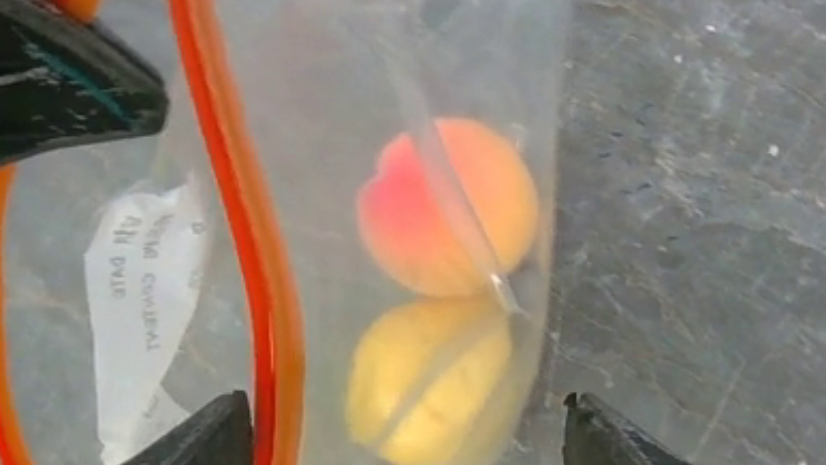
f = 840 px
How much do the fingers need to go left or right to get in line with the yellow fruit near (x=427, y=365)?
0.8 cm to the right
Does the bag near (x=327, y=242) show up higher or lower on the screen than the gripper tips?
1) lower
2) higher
2
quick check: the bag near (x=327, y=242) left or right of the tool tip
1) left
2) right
1
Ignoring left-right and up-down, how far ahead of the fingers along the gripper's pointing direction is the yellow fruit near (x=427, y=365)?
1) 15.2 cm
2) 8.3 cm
1
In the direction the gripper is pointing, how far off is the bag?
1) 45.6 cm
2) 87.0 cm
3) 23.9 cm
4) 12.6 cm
3
